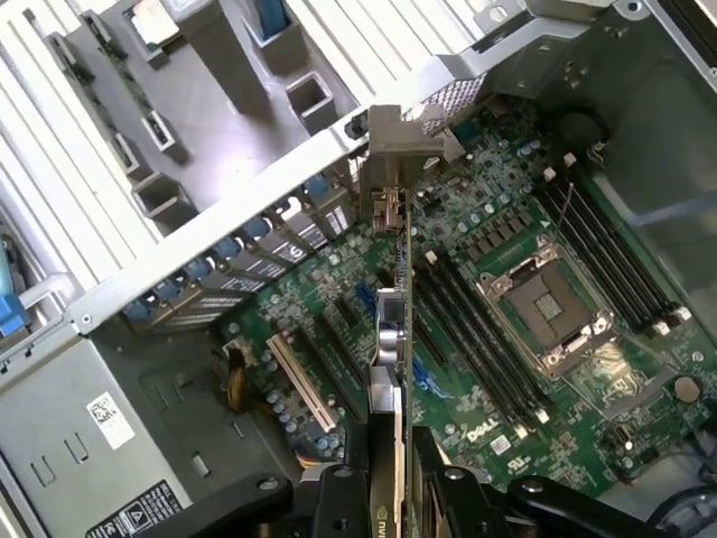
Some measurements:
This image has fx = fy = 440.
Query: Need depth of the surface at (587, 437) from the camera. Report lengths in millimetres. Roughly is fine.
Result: That's 341 millimeters.
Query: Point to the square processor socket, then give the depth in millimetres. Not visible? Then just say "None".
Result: (551, 306), 352 millimeters
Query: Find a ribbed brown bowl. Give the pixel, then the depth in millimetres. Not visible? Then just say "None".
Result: None
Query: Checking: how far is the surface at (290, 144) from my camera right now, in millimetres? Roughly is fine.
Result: 393 millimeters from the camera.
